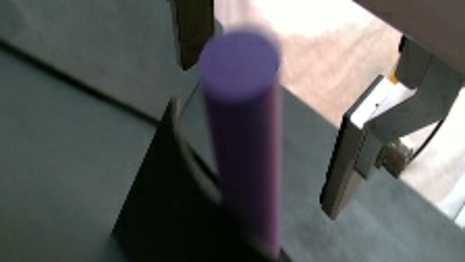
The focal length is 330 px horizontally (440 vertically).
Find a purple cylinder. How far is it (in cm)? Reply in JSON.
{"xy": [239, 71], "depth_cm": 12.1}
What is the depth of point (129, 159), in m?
0.316
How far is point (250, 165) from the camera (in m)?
0.138
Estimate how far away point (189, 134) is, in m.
0.491
